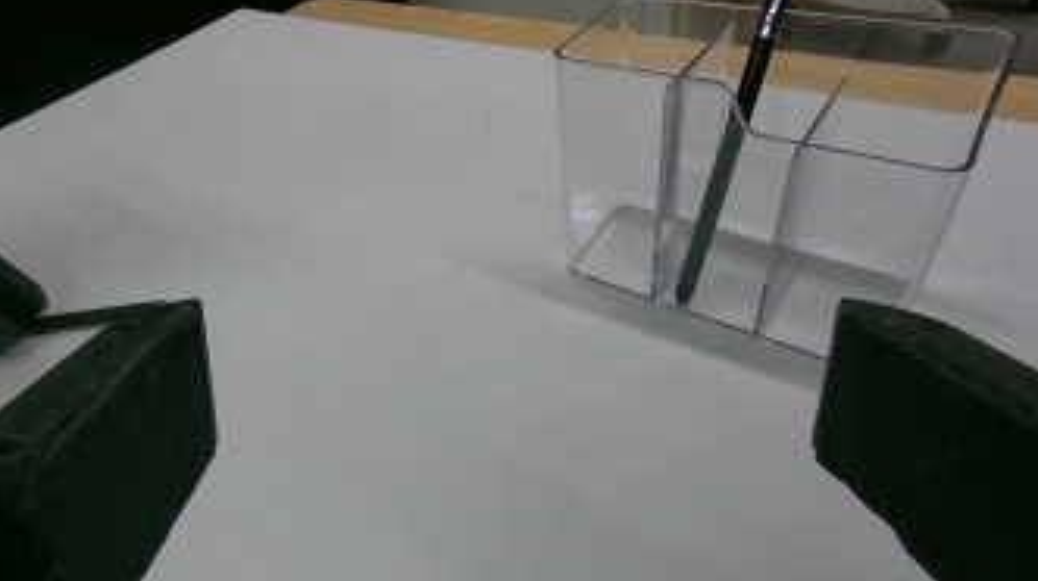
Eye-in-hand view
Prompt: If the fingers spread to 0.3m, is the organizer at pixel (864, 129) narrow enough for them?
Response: yes

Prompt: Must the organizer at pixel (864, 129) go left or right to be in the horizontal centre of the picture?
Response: left

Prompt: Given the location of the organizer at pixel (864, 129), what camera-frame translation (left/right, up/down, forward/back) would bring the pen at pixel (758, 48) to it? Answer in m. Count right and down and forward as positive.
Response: (0.041, 0.027, 0.007)

